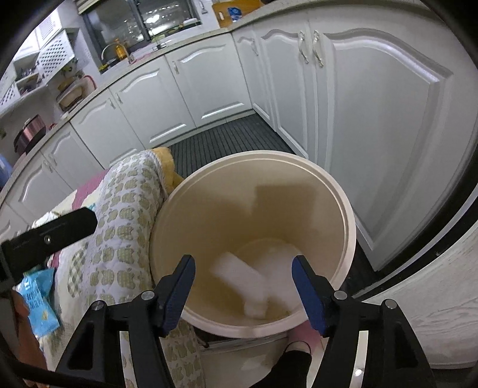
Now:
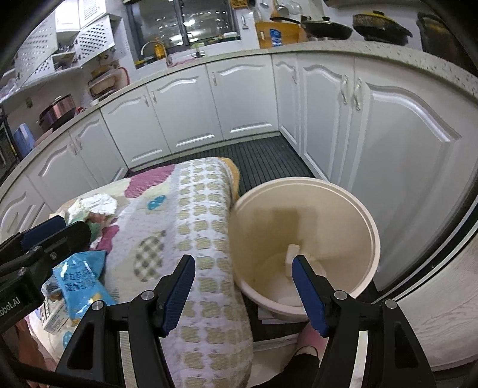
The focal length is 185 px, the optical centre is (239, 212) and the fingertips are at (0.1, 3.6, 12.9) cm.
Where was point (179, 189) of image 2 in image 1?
[105, 194]
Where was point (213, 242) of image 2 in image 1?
[117, 252]
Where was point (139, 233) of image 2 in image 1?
[73, 247]
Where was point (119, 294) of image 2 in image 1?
[60, 310]
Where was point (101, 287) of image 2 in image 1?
[47, 305]
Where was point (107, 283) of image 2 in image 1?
[55, 299]
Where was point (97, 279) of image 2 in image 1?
[46, 297]
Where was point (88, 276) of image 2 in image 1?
[38, 295]
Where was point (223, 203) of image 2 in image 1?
[138, 202]
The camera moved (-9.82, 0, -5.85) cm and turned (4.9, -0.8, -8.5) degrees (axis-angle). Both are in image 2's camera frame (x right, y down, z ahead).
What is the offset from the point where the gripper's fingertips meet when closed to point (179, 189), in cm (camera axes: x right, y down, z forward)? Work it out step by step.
Match in image 1: (105, 194)
Lens distortion: too large to triangulate
Estimated depth ≈ 28.7 cm
Right of the camera ≈ -9.7 cm
Down from the camera ≈ -3.8 cm
From the fingertips = (right, down, depth) − fingertips = (-9.7, -3.8, 28.7) − (0.1, 3.6, 12.9) = (-9.8, -7.4, 15.8) cm
Between the fingers? no
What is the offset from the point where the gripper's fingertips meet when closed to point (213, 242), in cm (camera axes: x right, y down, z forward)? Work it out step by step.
Match in image 1: (117, 252)
Lens distortion: too large to triangulate
Estimated depth ≈ 21.1 cm
Right of the camera = (x − centre x) × depth / focal length = (213 − 239) × 21.1 / 185 = -3.0 cm
Down from the camera = (y − centre y) × depth / focal length = (242 − 212) × 21.1 / 185 = 3.4 cm
From the fingertips = (right, down, depth) − fingertips = (-3.0, 3.4, 21.1) − (0.1, 3.6, 12.9) = (-3.1, -0.2, 8.2) cm
Between the fingers? no
